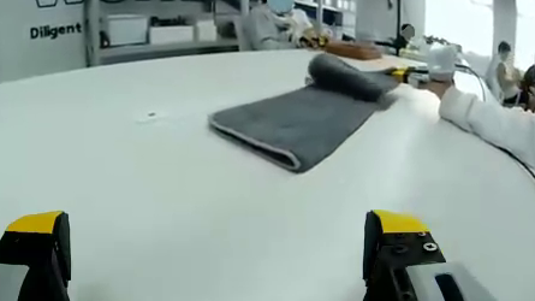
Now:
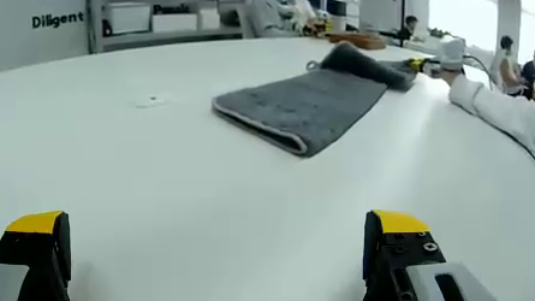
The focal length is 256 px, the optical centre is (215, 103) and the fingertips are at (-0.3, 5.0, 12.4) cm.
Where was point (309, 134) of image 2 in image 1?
[302, 150]
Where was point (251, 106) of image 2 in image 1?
[247, 122]
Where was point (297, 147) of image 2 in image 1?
[291, 163]
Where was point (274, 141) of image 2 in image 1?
[269, 157]
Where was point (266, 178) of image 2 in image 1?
[260, 194]
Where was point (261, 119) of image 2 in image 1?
[256, 136]
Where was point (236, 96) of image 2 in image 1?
[232, 113]
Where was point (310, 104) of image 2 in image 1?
[303, 120]
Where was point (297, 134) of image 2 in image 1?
[290, 150]
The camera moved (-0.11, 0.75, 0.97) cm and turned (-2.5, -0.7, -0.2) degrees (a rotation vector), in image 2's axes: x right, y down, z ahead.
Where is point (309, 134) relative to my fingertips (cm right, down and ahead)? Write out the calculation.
In image 1: (302, 150)
Lens distortion: small
With the camera's turn undone = (302, 150) rotated by (2.5, 0.7, 0.2) degrees = (305, 139)
Disparity in y = 139 - 134 = 5 px, too small to triangulate
Depth ≈ 25.3 cm
Right of the camera ≈ 9.8 cm
Down from the camera ≈ 3.2 cm
From the fingertips = (right, down, depth) - fingertips = (9.8, 3.2, 25.3) - (-0.3, 5.0, 12.4) = (10.1, -1.8, 12.9) cm
If I closed now, would that point be between the fingertips? no
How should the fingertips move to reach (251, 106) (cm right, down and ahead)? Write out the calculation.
In image 1: (247, 122)
Lens distortion: small
With the camera's turn undone = (247, 122) rotated by (2.5, 0.7, 0.2) degrees = (250, 111)
Disparity in y = 111 - 106 = 5 px, too small to triangulate
Depth ≈ 32.7 cm
Right of the camera = (x - centre x) * depth / focal length = (251 - 215) * 32.7 / 256 = 4.6 cm
Down from the camera = (y - centre y) * depth / focal length = (106 - 103) * 32.7 / 256 = 0.4 cm
From the fingertips = (right, down, depth) - fingertips = (4.6, 0.4, 32.7) - (-0.3, 5.0, 12.4) = (4.9, -4.6, 20.3) cm
If I closed now, would that point be between the fingertips? no
